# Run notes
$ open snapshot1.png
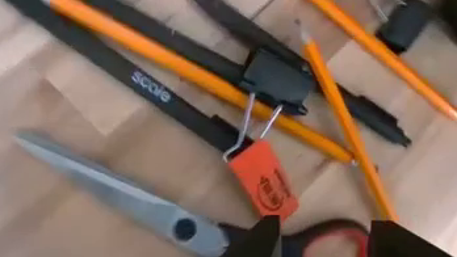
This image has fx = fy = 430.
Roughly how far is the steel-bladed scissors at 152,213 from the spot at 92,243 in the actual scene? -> approximately 2.8 centimetres
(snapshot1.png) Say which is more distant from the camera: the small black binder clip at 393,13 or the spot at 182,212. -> the small black binder clip at 393,13
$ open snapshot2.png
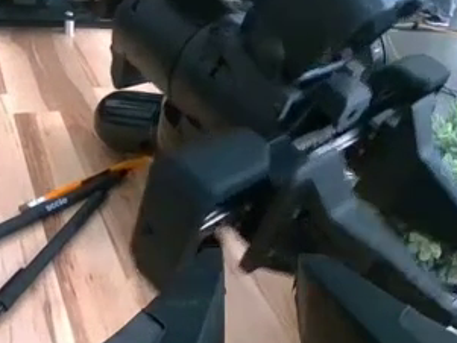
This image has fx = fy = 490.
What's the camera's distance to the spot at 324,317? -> approximately 8.3 centimetres
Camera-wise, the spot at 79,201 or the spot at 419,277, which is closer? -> the spot at 419,277
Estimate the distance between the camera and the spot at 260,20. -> approximately 22.0 centimetres
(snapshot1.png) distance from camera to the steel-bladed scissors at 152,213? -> approximately 19.6 centimetres
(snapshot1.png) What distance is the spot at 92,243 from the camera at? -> approximately 19.1 centimetres
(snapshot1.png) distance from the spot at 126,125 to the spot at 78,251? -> approximately 5.8 centimetres
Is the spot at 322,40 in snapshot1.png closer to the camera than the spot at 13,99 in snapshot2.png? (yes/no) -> yes
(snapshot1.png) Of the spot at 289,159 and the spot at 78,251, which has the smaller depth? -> the spot at 78,251
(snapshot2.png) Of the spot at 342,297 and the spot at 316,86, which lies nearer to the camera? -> the spot at 342,297
